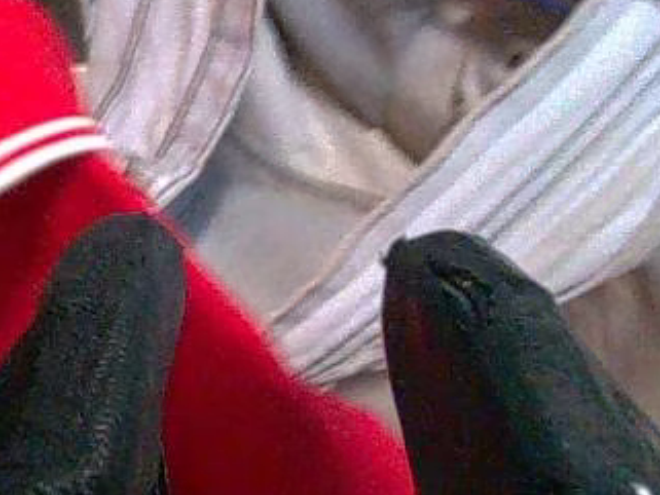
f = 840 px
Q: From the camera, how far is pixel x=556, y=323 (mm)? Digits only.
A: 78
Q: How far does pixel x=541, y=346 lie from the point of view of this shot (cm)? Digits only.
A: 7.4
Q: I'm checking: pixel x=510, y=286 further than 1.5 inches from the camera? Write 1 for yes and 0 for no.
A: 1
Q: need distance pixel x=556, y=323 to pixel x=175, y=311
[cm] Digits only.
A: 3.8
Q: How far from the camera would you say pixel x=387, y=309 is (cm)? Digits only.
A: 10.3
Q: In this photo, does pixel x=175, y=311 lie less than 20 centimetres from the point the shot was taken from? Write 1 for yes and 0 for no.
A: 1
